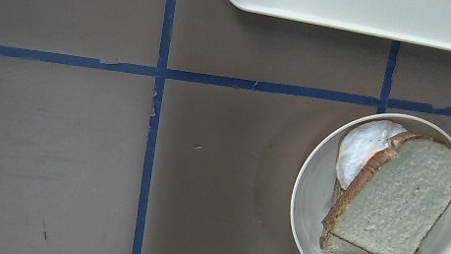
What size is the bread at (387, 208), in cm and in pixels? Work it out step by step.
True span ~ 13.3 cm
Edges: (362, 249), (432, 138)
Apparent span = sqrt((432 - 362)**2 + (249 - 138)**2) = 131 px
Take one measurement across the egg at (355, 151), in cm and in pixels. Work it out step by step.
True span ~ 7.4 cm
Edges: (336, 171), (388, 120)
Apparent span = sqrt((388 - 336)**2 + (171 - 120)**2) = 73 px
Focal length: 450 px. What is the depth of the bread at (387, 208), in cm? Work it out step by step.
Distance from the camera = focal length * true span / apparent span = 450 * 13.3 / 131 = 45.7 cm
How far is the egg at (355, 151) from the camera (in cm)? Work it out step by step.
Distance from the camera = focal length * true span / apparent span = 450 * 7.4 / 73 = 45.6 cm
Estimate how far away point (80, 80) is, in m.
0.477
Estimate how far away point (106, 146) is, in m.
0.490
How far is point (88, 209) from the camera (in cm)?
50.3
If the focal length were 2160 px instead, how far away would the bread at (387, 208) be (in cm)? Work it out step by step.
Distance from the camera = focal length * true span / apparent span = 2160 * 13.3 / 131 = 219.3 cm
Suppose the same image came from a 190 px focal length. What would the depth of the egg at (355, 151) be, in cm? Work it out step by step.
Distance from the camera = focal length * true span / apparent span = 190 * 7.4 / 73 = 19.3 cm
